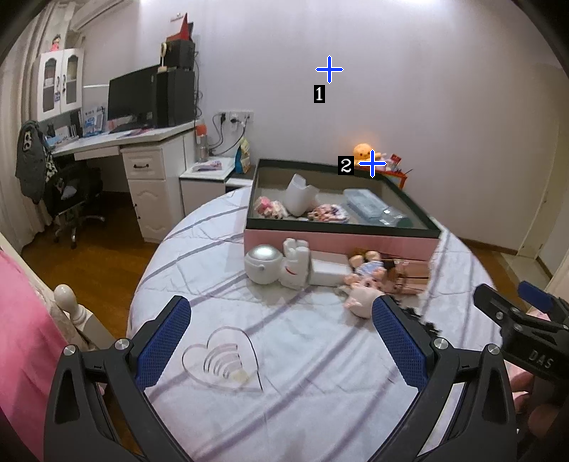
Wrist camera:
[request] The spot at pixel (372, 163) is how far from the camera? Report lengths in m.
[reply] 1.225
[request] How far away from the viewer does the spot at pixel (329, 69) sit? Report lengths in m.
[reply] 1.081
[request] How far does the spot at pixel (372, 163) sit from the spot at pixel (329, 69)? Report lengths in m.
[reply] 0.685
